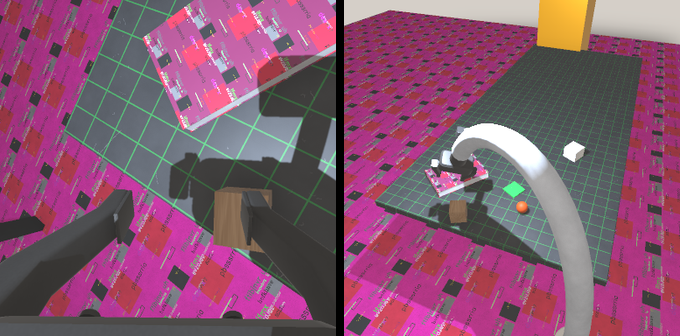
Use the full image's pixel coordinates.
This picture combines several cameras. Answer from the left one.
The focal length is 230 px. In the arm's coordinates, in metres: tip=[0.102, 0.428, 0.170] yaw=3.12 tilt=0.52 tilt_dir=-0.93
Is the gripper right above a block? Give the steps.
Block: pixel (230, 218)
Going straight down, the gripper lands at: (238, 182)
Offset right in the picture ≈ 0.003 m
Offset up in the picture ≈ -0.030 m
Picture right, in the arm's axes = (cos(yaw), sin(yaw)) = (cos(3.12), sin(3.12)) = (-1.000, 0.022)
Picture up, in the arm's axes = (-sin(yaw), cos(yaw)) = (-0.022, -1.000)
Move = offset right × picture right + offset up × picture up = 0.003 × (-1.000, 0.022) + (-0.030) × (-0.022, -1.000) = (-0.002, 0.030) m
New position = tip + move = (0.102, 0.428) + (-0.002, 0.030) = (0.100, 0.458) m
Distance to move = √((-0.002)² + 0.030²) = 0.030 m
Lined up (within 0.02 m)? 0.030 ≥ 0.02, so no
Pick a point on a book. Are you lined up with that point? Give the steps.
Book: pixel (247, 34)
Going straight down, the gripper lands at: (238, 182)
Offset right in the picture ≈ 0.016 m
Offset up in the picture ≈ 0.169 m
Picture right, in the arm's axes = (cos(yaw), sin(yaw)) = (cos(3.12), sin(3.12)) = (-1.000, 0.022)
Picture up, in the arm's axes = (-sin(yaw), cos(yaw)) = (-0.022, -1.000)
Move = offset right × picture right + offset up × picture up = 0.016 × (-1.000, 0.022) + 0.169 × (-0.022, -1.000) = (-0.020, -0.169) m
New position = tip + move = (0.102, 0.428) + (-0.020, -0.169) = (0.082, 0.259) m
Distance to move = √((-0.020)² + (-0.169)²) = 0.170 m
Lined up (within 0.02 m)? 0.170 ≥ 0.02, so no
